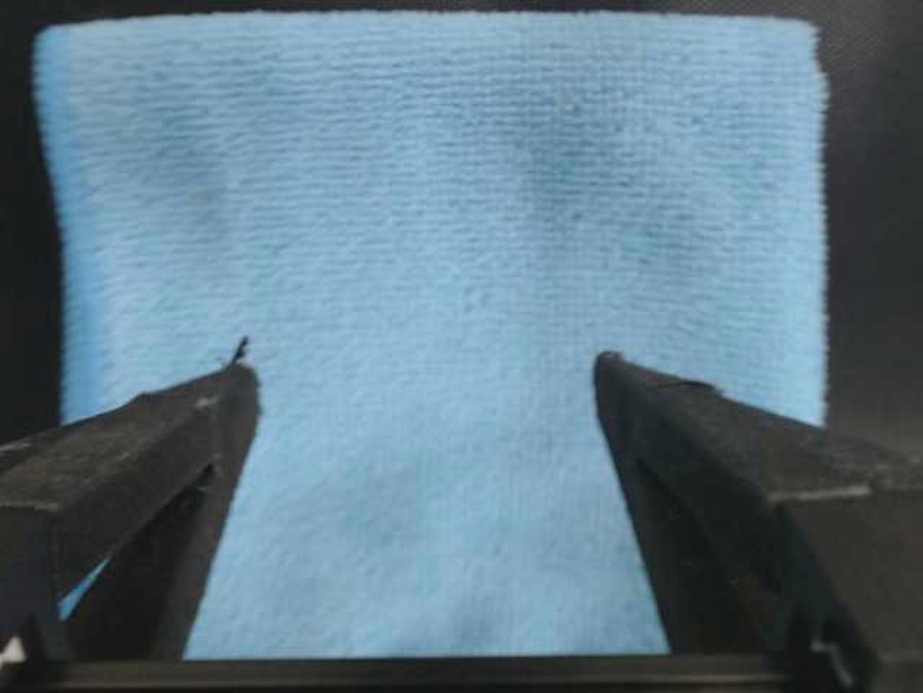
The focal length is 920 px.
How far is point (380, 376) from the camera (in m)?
0.17
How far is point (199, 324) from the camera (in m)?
0.17
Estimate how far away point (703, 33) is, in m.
0.16
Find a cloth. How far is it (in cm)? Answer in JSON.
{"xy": [421, 376], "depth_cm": 17.5}
